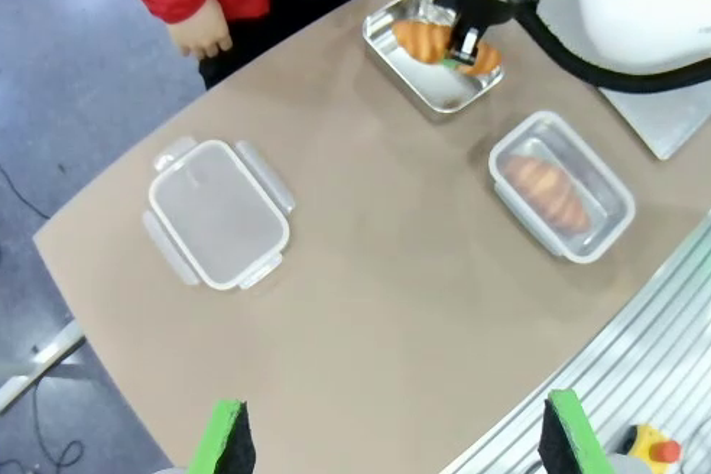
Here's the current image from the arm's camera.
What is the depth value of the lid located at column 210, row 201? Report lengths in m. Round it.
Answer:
0.65 meters
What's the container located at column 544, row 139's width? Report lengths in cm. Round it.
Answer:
19 centimeters
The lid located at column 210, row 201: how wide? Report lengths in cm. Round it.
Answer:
13 centimeters
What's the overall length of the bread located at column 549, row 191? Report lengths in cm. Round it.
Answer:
14 centimeters
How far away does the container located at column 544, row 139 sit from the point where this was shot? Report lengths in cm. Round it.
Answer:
69 centimeters
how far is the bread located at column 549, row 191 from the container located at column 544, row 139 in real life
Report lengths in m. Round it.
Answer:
0.09 meters
